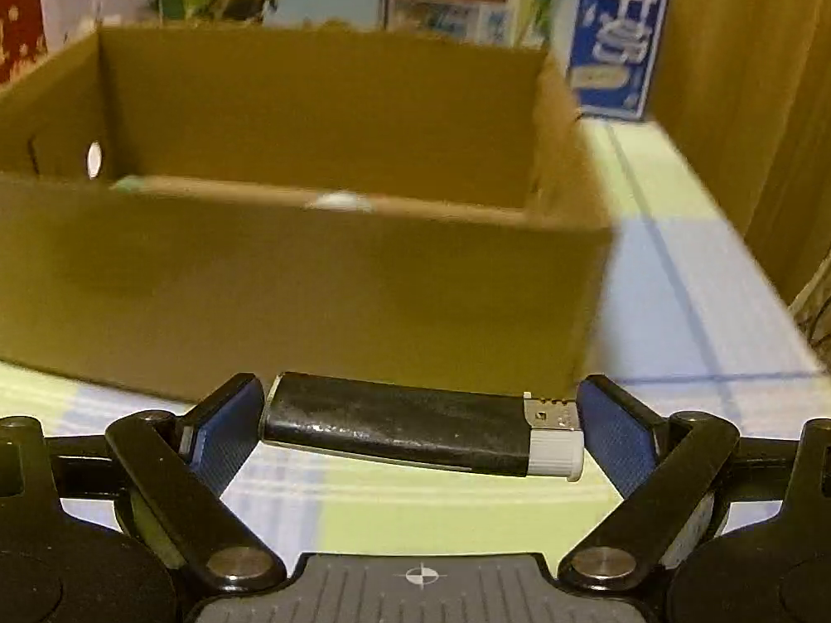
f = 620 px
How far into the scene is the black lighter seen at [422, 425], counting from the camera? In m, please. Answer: 0.118 meters
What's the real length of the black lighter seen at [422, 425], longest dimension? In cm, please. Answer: 6.3 centimeters
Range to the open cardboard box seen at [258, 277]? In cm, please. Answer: 23.7 centimeters
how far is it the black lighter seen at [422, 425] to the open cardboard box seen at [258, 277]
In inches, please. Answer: 5.4 inches
